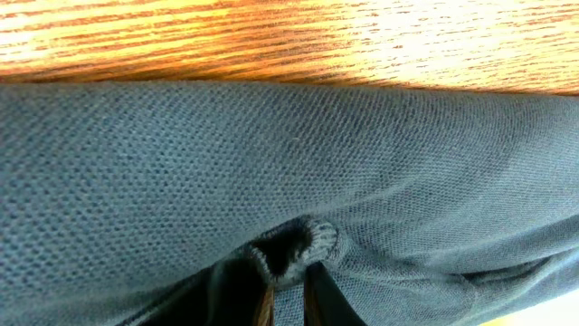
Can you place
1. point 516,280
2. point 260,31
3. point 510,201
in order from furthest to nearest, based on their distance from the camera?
1. point 516,280
2. point 510,201
3. point 260,31

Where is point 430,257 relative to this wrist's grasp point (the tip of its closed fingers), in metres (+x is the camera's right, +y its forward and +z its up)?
(0.057, 0.022, -0.004)

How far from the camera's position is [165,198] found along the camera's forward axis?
6.3cm

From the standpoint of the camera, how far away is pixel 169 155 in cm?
6.2

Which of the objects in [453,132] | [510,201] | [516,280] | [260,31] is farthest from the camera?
[516,280]

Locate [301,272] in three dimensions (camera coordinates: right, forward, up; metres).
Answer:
(0.003, 0.087, -0.032)

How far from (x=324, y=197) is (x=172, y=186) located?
0.04 metres

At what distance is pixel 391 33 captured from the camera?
0.08 meters

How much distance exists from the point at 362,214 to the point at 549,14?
3.57 inches

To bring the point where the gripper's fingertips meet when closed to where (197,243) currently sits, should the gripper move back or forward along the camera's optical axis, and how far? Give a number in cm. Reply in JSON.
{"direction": "back", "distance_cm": 2.6}

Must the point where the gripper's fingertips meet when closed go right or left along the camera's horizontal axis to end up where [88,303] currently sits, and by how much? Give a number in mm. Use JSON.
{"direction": "left", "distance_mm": 47}

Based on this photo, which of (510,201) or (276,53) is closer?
(276,53)

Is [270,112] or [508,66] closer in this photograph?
[270,112]

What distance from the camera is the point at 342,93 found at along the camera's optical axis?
78mm

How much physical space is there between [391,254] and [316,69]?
71mm

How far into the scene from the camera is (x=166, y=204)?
63mm

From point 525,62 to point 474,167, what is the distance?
4.4 cm

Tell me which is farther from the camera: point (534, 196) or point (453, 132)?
point (534, 196)

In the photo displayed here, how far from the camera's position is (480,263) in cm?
13.6

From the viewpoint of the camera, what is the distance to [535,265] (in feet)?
0.51

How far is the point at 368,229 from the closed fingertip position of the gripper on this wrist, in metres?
0.03

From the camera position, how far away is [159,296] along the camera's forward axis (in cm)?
7.7

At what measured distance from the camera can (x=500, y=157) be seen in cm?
9.9

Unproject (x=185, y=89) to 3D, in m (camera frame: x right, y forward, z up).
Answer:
(-0.023, 0.064, 0.016)

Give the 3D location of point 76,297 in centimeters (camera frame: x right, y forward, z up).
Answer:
(-4.7, 6.3, -2.9)

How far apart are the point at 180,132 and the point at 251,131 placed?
0.01 metres

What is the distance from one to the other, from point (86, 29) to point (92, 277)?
0.05 metres
